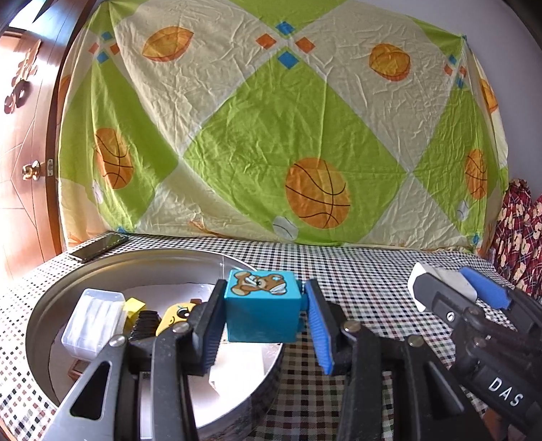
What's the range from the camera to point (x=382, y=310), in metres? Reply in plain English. The depth of point (x=382, y=310) is 0.279 metres.
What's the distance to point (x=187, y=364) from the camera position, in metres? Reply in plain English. The depth of point (x=187, y=364) is 0.061 metres.
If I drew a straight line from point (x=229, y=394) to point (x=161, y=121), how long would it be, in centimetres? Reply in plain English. Measured in 3D, the distance from point (x=229, y=394) to point (x=161, y=121) is 52.3 centimetres.
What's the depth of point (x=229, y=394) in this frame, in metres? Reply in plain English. In this image, the depth of point (x=229, y=394) is roughly 0.134 metres.
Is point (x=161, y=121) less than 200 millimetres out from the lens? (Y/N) N
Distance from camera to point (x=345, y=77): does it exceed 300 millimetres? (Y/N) Y
